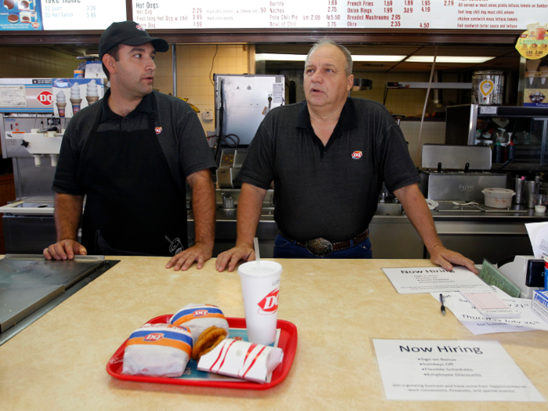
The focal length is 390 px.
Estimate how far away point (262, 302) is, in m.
0.81
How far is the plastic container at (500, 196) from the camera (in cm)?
313.1
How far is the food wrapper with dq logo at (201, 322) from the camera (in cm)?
85.4
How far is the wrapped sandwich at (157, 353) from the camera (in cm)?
75.9
